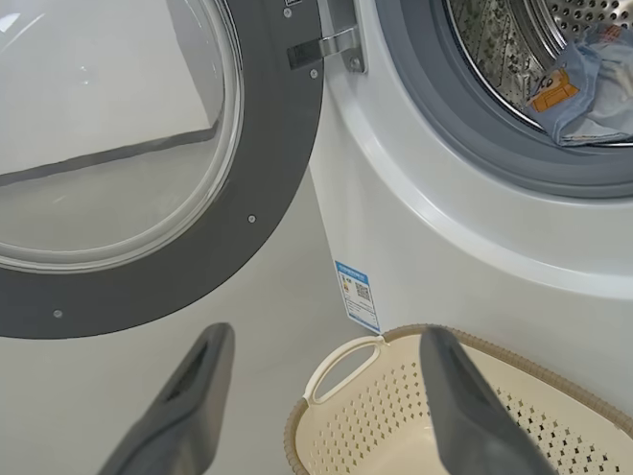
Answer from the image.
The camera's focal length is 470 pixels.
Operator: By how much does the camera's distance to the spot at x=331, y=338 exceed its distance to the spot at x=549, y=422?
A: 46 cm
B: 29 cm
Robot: B: 29 cm
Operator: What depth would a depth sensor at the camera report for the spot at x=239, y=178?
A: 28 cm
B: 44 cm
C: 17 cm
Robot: B: 44 cm
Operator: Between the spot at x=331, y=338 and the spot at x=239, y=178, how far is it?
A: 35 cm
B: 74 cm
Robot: A: 35 cm
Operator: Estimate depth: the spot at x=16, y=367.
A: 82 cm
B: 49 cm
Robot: A: 82 cm
